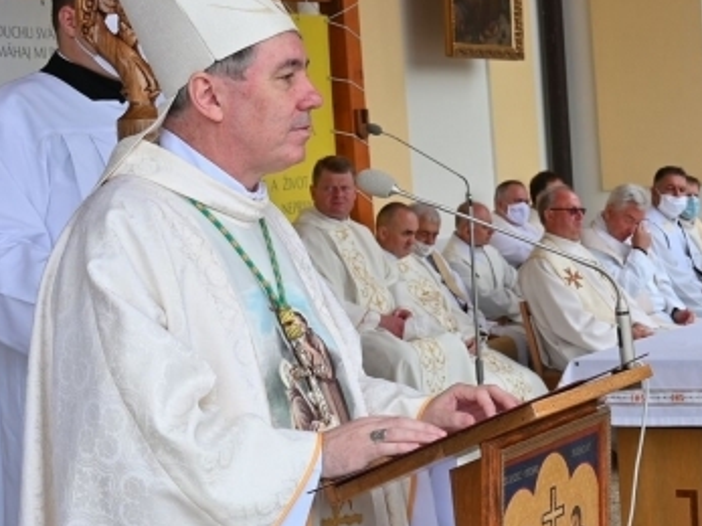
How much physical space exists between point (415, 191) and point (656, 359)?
17.3ft

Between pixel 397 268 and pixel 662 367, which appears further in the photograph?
pixel 397 268

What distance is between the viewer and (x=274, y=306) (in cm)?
277

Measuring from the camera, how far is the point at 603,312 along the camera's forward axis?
28.7 ft

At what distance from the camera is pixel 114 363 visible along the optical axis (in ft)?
8.12

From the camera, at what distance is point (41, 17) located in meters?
7.32

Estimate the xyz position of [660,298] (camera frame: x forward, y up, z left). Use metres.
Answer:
(9.86, -0.20, -1.78)

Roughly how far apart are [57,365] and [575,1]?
10.8m

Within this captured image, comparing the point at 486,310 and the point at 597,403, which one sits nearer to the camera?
the point at 597,403

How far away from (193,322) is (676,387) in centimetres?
278

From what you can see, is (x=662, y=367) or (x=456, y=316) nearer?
(x=662, y=367)

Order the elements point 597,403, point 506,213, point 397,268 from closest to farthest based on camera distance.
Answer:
point 597,403 → point 397,268 → point 506,213

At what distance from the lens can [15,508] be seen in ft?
11.8

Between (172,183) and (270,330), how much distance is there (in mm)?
278

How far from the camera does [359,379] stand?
2937 mm

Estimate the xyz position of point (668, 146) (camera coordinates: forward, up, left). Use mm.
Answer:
(12795, 869, -2371)

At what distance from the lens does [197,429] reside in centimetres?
245

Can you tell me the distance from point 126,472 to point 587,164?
10837 mm

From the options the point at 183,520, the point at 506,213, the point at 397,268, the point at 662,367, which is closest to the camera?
the point at 183,520

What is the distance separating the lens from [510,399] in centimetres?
268

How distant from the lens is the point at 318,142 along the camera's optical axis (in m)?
8.99

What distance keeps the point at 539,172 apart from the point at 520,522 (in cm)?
911

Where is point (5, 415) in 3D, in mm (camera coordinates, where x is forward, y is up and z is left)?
(3582, -311, 702)
